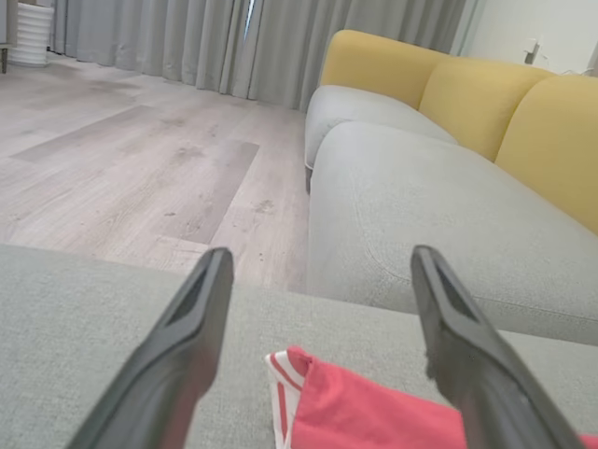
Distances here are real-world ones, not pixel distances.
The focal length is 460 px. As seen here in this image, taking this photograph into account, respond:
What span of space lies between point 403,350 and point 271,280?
804 mm

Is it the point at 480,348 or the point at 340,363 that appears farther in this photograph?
the point at 340,363

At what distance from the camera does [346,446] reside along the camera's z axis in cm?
22.0

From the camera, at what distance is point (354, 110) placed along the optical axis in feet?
5.861

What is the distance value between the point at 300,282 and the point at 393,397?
3.037ft

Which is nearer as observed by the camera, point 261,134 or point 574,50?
point 574,50

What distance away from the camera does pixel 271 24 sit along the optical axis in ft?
11.122

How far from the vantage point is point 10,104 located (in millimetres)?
2017

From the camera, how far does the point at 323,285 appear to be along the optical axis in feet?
2.349

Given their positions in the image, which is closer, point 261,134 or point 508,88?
point 508,88

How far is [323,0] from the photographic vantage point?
331.8cm

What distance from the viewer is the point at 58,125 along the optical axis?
190.8 cm

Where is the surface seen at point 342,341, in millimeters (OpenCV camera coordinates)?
(34, 90, 350)

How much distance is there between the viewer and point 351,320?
0.389 meters

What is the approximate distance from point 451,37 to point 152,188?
280.3cm

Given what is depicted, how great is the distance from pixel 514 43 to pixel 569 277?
2.113m

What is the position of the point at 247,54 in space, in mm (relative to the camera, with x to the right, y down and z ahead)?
(-385, -1283, 3464)
